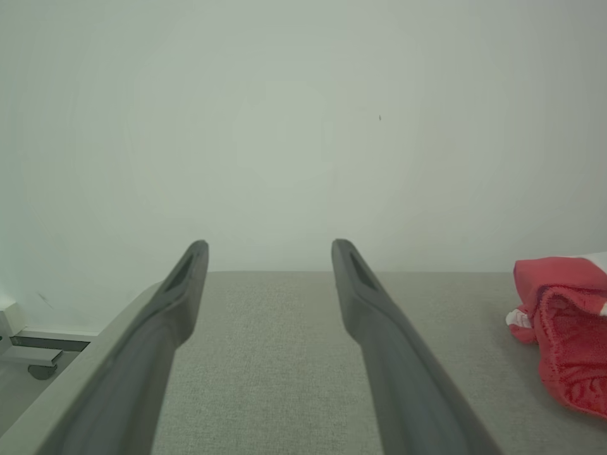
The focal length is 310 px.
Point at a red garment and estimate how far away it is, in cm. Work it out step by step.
Pixel: (593, 311)
Edge pixels: (588, 255), (588, 412)
Size in the image = 412 - 255 = 157 px
Physical size: about 13.4 cm
Distance = focal length * physical size / size in the image = 310 * 13.4 / 157 = 26.5 cm
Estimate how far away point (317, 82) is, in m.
0.575
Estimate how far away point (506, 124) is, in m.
0.554
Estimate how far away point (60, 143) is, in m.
0.684
